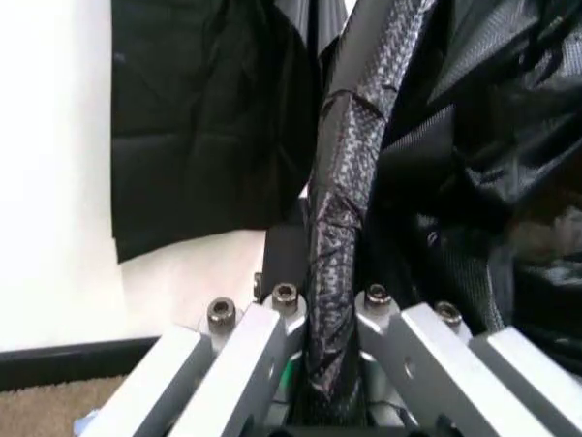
1. Report the depth value at the spot at (231, 244). [m] Answer in JSON.
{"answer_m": 0.481}
2. Which is at a greater distance from the camera, the spot at (263, 131) or the spot at (105, 14)? Answer in JSON.
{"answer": "spot at (263, 131)"}
3. Straight-line distance, the spot at (231, 244) to the spot at (28, 5)? [m] Answer in JSON.
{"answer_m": 0.307}
4. How far from the camera would you say the spot at (21, 414) is? [m] Answer in JSON.
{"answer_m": 0.407}
